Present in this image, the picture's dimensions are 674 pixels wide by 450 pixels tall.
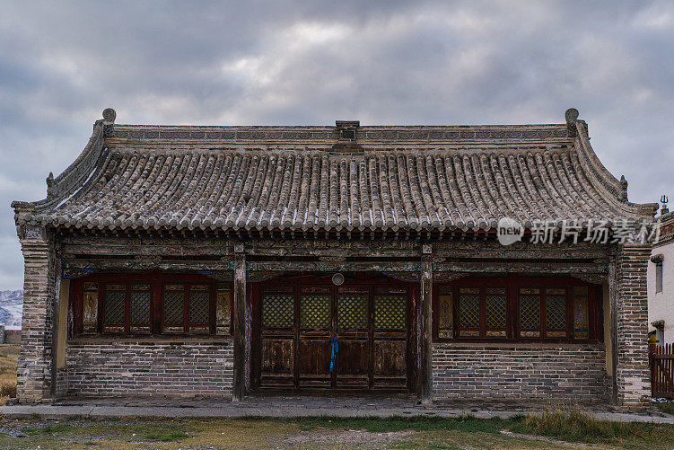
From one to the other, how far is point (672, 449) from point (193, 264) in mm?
8594

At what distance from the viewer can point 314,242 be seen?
11.8 m

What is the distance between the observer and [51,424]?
10113 mm

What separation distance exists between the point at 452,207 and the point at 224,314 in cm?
518

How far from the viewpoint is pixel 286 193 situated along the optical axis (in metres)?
12.7

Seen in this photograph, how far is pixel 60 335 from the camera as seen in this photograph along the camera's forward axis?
1233 cm

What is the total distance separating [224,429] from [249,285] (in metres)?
3.82

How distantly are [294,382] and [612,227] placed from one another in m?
6.97

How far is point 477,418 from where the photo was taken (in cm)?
1055

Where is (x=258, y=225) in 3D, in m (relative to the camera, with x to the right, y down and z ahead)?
(-1.42, 0.00, 10.93)

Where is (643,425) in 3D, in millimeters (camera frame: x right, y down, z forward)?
(5105, 3329, 10082)

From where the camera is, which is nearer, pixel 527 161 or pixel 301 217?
pixel 301 217

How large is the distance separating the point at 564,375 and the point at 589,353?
66cm

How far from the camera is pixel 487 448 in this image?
332 inches

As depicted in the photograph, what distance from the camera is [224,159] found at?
14306 millimetres

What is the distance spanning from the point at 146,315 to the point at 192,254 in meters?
1.99

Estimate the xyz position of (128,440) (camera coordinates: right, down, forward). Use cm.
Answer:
(-305, 315, 888)

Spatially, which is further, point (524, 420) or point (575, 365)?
point (575, 365)

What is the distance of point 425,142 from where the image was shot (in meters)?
14.5

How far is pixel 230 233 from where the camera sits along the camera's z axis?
450 inches

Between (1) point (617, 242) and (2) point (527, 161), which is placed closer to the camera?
(1) point (617, 242)
